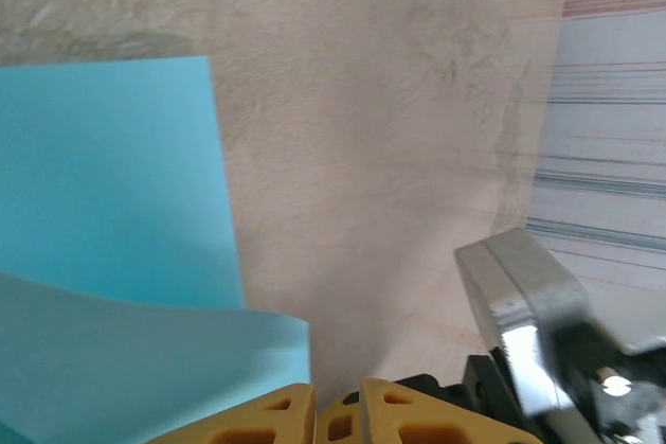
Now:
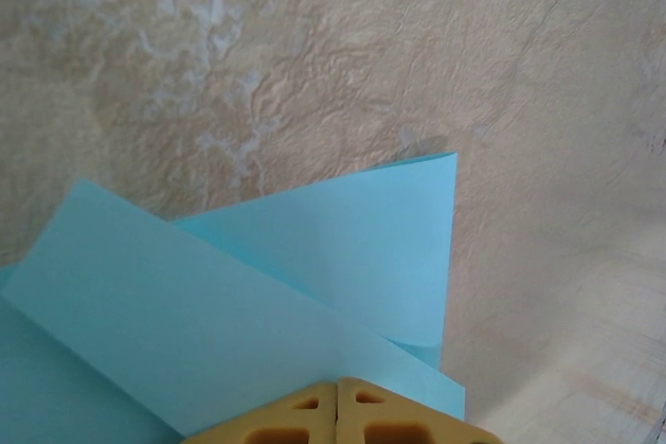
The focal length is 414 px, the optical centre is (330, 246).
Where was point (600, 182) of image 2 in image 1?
[394, 96]
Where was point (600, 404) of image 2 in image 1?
[445, 328]
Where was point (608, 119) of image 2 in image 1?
[387, 30]
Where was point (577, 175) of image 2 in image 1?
[365, 81]
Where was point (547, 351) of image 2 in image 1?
[373, 266]
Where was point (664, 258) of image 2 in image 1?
[478, 190]
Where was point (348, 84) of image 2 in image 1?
out of view
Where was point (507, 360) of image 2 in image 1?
[326, 270]
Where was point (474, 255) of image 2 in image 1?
[253, 142]
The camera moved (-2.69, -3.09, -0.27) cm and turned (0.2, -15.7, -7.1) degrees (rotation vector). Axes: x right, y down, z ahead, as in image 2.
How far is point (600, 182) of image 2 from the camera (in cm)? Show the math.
In image 1: (394, 96)
Lens distortion: small
With the camera's turn undone = (394, 96) rotated by (-0.2, 15.7, 7.1) degrees = (539, 101)
Parallax in y = 101 - 182 = -81 px
Pixels from centre = 101 - 246 = -145 px
Depth = (focal length · move down - pixels from centre · move ahead) / parallax = (414 · (-3.09) - (-145) · (-0.27)) / (-81) = (-1279.26 - 39.15) / (-81) = -1318.41 / (-81) = 16.3 cm
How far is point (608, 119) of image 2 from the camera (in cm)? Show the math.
In image 1: (387, 30)
Lens distortion: small
With the camera's turn undone = (387, 30) rotated by (-0.2, 15.7, 7.1) degrees = (540, 29)
Parallax in y = 29 - 119 = -90 px
Pixels from centre = 29 - 246 = -217 px
Depth = (focal length · move down - pixels from centre · move ahead) / parallax = (414 · (-3.09) - (-217) · (-0.27)) / (-90) = (-1279.26 - 58.59) / (-90) = -1337.85 / (-90) = 14.9 cm
